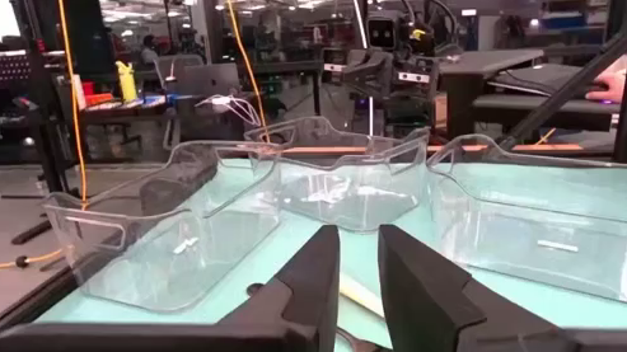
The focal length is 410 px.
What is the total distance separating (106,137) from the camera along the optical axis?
397.4 centimetres

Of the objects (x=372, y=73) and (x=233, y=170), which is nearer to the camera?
(x=372, y=73)

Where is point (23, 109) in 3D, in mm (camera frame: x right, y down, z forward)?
(-1490, -340, 2106)

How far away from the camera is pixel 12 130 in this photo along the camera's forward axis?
7.415ft

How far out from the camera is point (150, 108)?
2089 mm

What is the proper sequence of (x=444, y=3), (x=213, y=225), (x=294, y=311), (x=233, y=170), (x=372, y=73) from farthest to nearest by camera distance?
(x=444, y=3), (x=233, y=170), (x=372, y=73), (x=213, y=225), (x=294, y=311)

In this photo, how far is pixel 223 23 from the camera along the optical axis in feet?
11.044

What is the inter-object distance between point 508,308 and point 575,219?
0.365 m

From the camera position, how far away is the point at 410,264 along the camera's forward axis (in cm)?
8.0

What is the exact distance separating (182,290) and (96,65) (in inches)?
148.03

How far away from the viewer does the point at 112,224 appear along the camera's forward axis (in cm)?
37.2

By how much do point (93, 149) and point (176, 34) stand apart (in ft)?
4.673

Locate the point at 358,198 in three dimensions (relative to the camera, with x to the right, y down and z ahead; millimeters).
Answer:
(66, 33, 607)

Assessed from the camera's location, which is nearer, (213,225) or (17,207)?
(213,225)

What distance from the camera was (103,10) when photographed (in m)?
3.479

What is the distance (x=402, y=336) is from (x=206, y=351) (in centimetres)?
5.8

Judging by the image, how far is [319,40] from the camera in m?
3.522

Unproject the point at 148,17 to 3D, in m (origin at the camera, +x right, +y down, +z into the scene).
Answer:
(-1.414, -1.361, 3.495)

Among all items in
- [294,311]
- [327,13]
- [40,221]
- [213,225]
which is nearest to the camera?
[294,311]

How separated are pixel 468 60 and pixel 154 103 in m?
1.589

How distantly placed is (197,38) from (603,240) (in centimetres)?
360.9

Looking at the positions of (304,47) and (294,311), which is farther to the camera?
(304,47)

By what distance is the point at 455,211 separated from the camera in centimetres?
43.5
